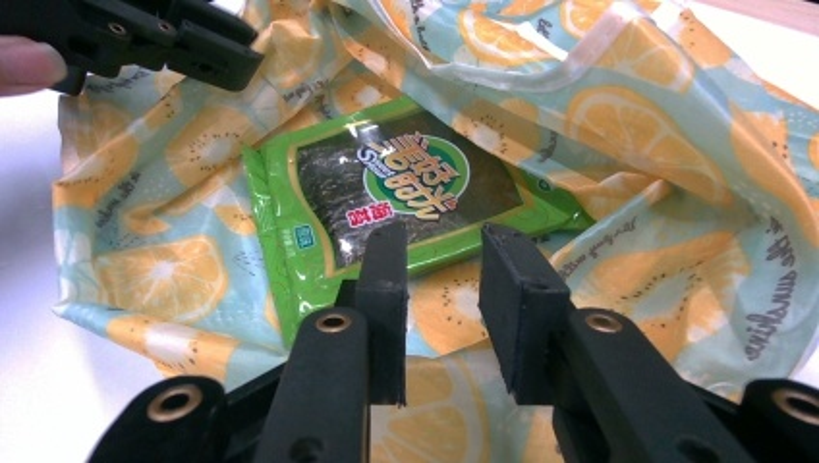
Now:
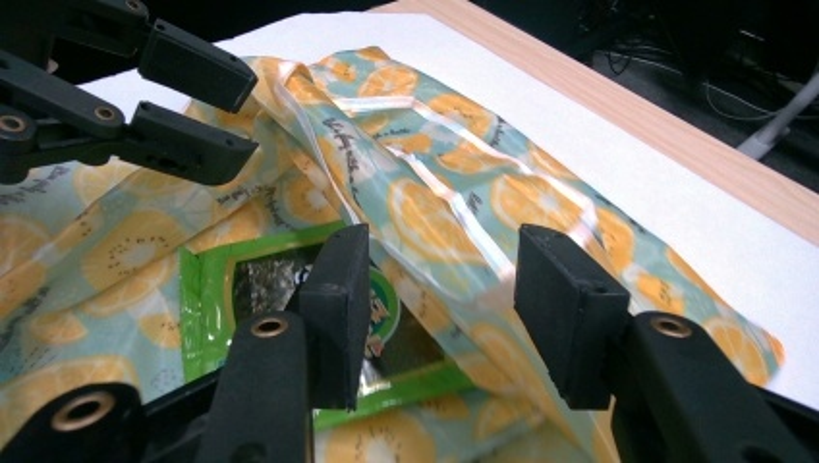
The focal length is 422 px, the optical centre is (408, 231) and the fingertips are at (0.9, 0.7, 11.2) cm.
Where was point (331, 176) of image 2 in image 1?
[396, 26]
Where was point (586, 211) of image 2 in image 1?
[666, 5]
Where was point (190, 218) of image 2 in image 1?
[259, 115]
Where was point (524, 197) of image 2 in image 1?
[597, 12]
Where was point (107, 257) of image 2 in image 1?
[188, 151]
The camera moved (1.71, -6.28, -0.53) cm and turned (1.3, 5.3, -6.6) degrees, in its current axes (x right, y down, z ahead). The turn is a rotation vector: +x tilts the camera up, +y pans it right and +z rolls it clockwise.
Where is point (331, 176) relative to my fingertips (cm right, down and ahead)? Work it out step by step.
Same point in image 1: (396, 26)
Lens distortion: small
Without the rotation = (396, 26) rotated by (-1.3, -5.3, 6.6) degrees = (380, 35)
Disparity in y = 35 - 176 = -141 px
Pixels from centre = 35 - 231 = -196 px
Depth = (focal length * move down - pixels from centre * move ahead) / disparity = (422 * (-6.28) - (-196) * (-0.53)) / (-141) = (-2650.16 - 103.88) / (-141) = -2754.04 / (-141) = 19.5 cm
Right of the camera = (x - centre x) * depth / focal length = (331 - 408) * 19.5 / 422 = -3.6 cm
Down from the camera = (y - centre y) * depth / focal length = (176 - 231) * 19.5 / 422 = -2.5 cm
From the fingertips = (right, down, depth) - fingertips = (-3.6, -2.5, 19.5) - (0.9, 0.7, 11.2) = (-4.5, -3.2, 8.3) cm
Would the fingertips close on that exact spot? no
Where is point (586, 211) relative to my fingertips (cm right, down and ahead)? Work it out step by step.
Same point in image 1: (666, 5)
Lens distortion: small
Without the rotation = (666, 5) rotated by (-1.3, -5.3, 6.6) degrees = (635, 55)
Disparity in y = 55 - 211 = -156 px
Pixels from centre = 55 - 231 = -176 px
Depth = (focal length * move down - pixels from centre * move ahead) / disparity = (422 * (-6.28) - (-176) * (-0.53)) / (-156) = (-2650.16 - 93.28) / (-156) = -2743.44 / (-156) = 17.6 cm
Right of the camera = (x - centre x) * depth / focal length = (586 - 408) * 17.6 / 422 = 7.4 cm
Down from the camera = (y - centre y) * depth / focal length = (211 - 231) * 17.6 / 422 = -0.8 cm
From the fingertips = (right, down, depth) - fingertips = (7.4, -0.8, 17.6) - (0.9, 0.7, 11.2) = (6.5, -1.5, 6.4) cm
Would the fingertips close on that exact spot? no
